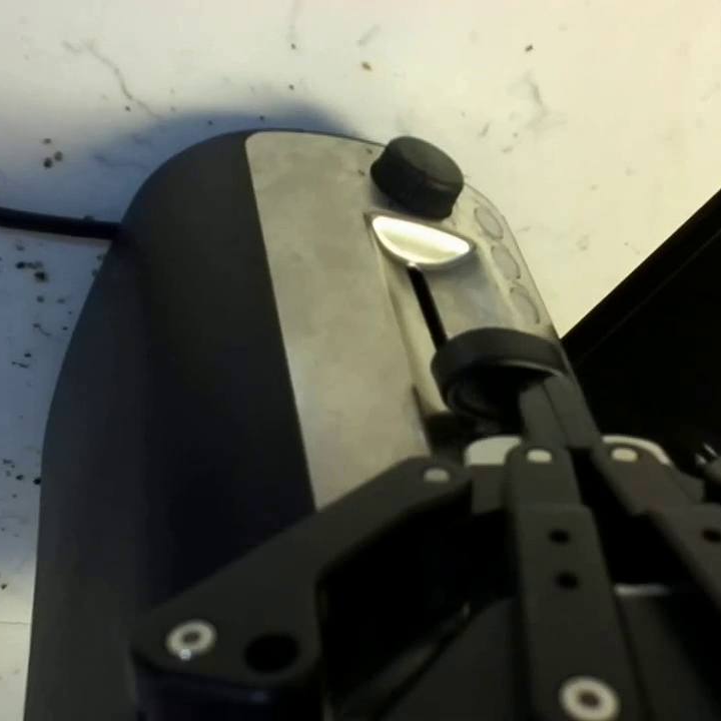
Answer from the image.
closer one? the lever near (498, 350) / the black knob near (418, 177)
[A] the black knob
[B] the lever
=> B
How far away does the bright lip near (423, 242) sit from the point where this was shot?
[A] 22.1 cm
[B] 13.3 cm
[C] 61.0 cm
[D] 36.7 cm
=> A
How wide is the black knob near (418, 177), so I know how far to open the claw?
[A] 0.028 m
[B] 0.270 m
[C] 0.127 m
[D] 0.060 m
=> A
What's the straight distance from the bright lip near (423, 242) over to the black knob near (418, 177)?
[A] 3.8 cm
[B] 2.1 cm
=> B
